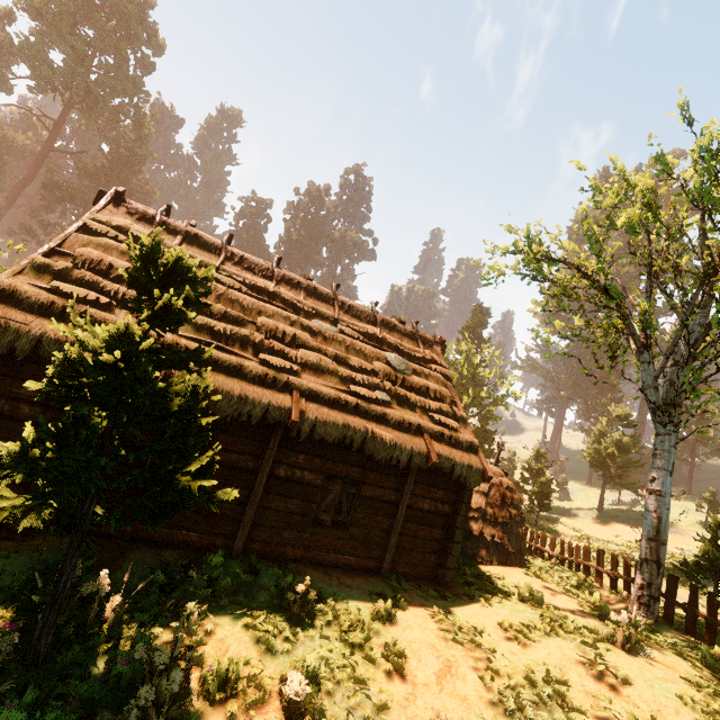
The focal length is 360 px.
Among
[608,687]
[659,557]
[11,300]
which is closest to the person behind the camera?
[608,687]

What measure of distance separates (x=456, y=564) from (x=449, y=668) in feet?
15.5

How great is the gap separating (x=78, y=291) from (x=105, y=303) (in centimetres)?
59

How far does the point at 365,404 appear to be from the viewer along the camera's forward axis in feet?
31.9

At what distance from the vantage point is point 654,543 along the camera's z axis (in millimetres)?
10828

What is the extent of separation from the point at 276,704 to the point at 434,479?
627 cm

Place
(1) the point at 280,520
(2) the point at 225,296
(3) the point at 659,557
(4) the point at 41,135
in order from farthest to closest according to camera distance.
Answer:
(4) the point at 41,135 > (3) the point at 659,557 > (2) the point at 225,296 > (1) the point at 280,520

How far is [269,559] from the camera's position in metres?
8.52

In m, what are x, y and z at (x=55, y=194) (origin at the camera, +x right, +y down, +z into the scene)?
(-39.52, -21.55, 46.75)

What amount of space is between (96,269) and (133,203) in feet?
11.7

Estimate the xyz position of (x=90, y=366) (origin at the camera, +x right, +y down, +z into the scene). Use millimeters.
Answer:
(-3511, 81, 4691)

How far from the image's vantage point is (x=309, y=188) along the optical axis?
70.2 metres

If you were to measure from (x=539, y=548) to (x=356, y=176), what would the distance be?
77.7m

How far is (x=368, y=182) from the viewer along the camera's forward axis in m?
79.4

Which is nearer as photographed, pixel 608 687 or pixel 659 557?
pixel 608 687

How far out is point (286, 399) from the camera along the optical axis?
8539 mm

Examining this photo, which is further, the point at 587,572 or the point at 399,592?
the point at 587,572

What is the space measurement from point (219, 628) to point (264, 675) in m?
1.17

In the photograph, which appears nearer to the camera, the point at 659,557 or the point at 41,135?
the point at 659,557

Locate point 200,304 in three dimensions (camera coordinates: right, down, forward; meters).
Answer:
(-2.59, -0.91, 5.87)

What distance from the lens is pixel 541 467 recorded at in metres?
33.3

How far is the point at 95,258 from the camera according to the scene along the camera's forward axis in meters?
8.41

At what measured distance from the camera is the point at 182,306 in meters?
5.40
